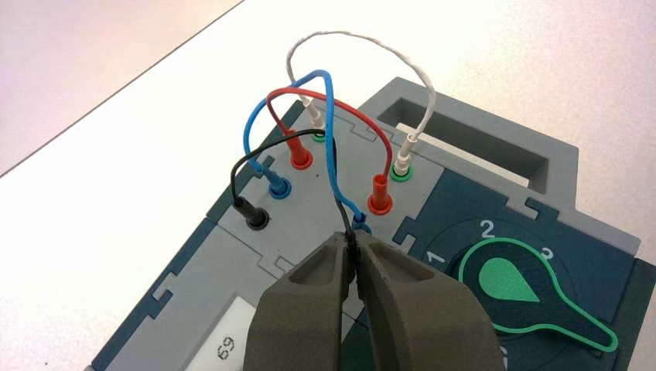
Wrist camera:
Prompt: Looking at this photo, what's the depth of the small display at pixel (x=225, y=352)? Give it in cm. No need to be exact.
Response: 17

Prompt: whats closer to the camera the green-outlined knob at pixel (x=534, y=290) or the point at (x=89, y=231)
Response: green-outlined knob at pixel (x=534, y=290)

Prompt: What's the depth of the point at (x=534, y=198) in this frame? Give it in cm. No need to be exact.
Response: 18

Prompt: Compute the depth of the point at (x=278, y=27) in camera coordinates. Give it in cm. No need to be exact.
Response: 39

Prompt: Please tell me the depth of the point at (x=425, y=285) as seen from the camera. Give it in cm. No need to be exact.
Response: 8

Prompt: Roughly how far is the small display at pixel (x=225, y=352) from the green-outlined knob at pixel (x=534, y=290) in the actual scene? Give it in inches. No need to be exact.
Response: 6

